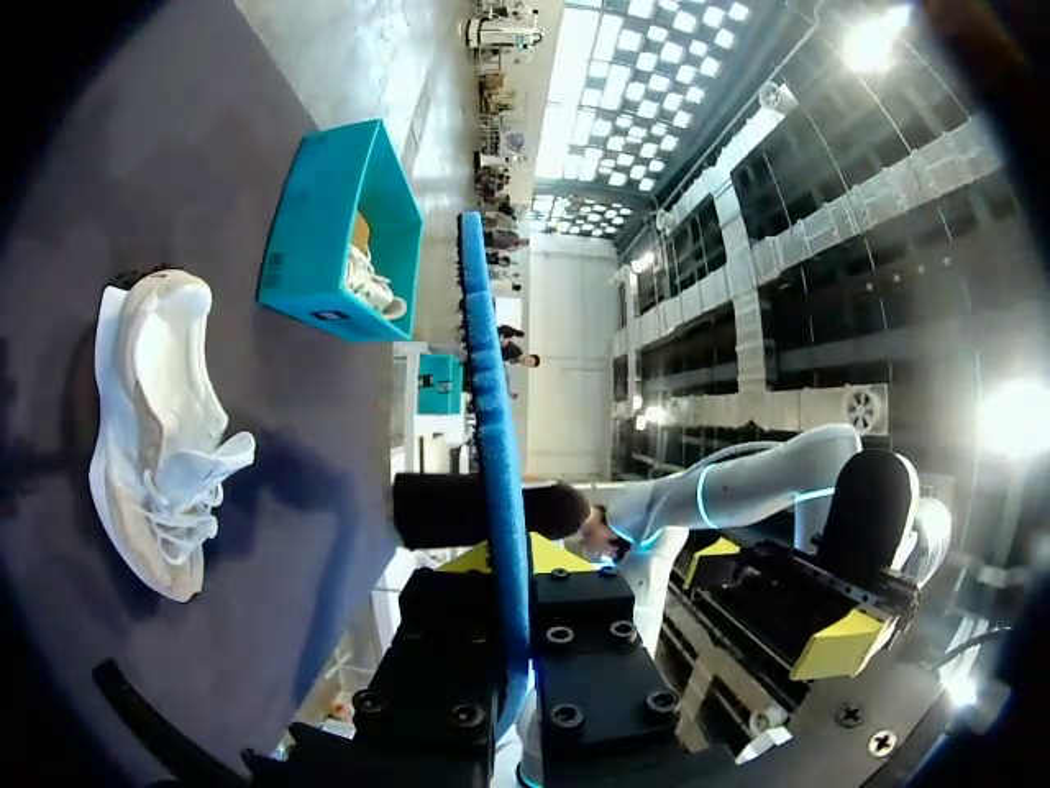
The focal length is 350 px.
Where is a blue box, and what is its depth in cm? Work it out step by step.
Location: (438, 370)
Edge pixels: (439, 355), (439, 414)
Size in the image = 414 − 355 = 59 px
Physical size ≈ 27.5 cm
Distance = focal length × physical size ÷ size in the image = 350 × 27.5 ÷ 59 = 163.1 cm
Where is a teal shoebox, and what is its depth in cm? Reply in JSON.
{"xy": [345, 173], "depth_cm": 35.6}
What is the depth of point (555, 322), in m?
8.497
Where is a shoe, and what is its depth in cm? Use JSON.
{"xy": [366, 283], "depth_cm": 53.0}
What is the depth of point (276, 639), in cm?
32.7
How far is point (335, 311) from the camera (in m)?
0.443
